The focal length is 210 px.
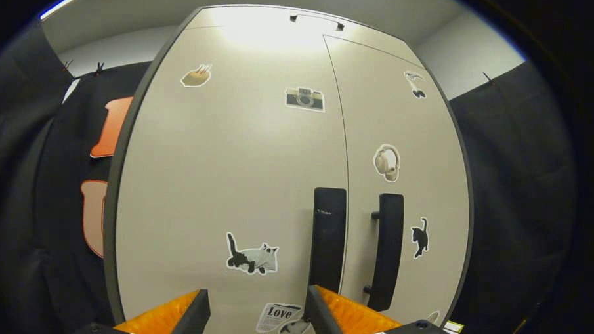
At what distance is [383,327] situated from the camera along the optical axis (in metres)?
0.069

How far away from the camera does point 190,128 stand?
0.212 meters

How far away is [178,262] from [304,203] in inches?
5.75

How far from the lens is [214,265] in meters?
0.169

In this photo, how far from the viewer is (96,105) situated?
593mm

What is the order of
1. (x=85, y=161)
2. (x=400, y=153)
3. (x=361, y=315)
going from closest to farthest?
(x=361, y=315)
(x=400, y=153)
(x=85, y=161)

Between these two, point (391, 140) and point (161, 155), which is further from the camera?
point (391, 140)

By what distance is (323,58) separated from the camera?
301 millimetres

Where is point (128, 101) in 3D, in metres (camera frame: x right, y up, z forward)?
(-0.698, 0.369, 0.662)

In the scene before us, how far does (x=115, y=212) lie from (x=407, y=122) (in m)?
0.411

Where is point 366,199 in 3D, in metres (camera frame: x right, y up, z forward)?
(0.080, -0.038, 0.228)

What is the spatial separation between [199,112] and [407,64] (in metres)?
0.433

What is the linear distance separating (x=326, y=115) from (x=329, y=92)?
0.155ft

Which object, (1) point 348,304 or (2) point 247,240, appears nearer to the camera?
(1) point 348,304

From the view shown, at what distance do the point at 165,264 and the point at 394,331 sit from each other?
20.6 cm

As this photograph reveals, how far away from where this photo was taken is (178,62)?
24.4cm

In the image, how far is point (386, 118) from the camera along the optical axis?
0.278 metres

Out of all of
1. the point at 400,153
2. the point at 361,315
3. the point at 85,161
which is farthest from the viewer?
the point at 85,161

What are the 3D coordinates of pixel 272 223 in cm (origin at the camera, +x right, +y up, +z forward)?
(-2.4, -6.2, 19.7)

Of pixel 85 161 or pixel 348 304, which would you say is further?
pixel 85 161

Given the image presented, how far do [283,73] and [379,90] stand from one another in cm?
15.2

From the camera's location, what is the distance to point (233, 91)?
241 millimetres

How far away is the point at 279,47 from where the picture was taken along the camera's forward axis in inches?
11.53
